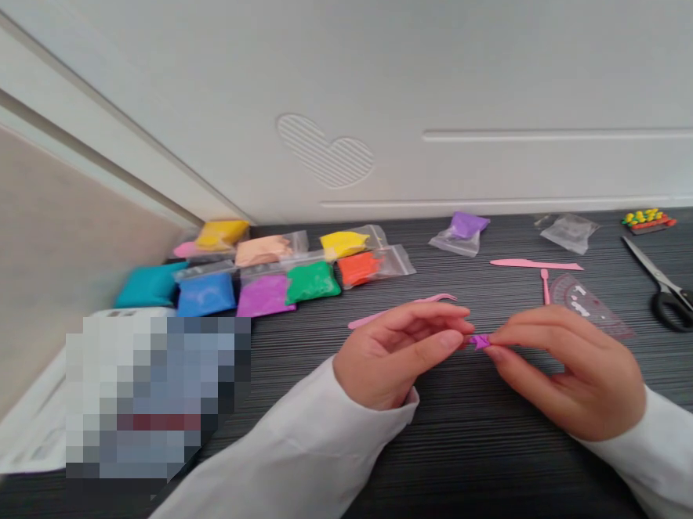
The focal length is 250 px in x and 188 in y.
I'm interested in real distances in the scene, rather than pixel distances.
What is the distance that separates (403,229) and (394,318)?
0.202 m

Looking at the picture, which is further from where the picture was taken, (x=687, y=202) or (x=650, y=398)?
(x=687, y=202)

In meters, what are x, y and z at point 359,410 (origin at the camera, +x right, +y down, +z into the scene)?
(0.006, 0.098, 0.126)

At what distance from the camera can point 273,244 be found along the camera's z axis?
0.348 metres

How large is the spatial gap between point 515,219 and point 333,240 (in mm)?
243

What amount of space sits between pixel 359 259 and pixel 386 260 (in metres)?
0.032

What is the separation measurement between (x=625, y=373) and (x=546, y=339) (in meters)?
0.042

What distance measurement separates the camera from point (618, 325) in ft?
0.544

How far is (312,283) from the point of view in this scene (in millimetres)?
295

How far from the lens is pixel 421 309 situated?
0.496 feet

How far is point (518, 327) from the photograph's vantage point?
11.2cm

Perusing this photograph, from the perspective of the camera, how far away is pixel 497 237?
278 millimetres

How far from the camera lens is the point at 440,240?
292mm

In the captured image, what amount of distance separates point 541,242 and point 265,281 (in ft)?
1.097

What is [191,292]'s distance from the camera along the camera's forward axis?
0.325m

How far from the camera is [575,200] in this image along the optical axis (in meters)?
0.249

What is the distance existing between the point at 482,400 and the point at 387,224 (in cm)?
27.6

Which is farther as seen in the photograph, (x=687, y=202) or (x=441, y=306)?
(x=687, y=202)

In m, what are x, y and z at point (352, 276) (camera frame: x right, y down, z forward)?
(0.007, 0.025, 0.290)

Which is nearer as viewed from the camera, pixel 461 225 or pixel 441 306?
pixel 441 306

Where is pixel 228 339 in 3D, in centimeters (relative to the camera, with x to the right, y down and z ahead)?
(-10.7, 10.6, 30.6)
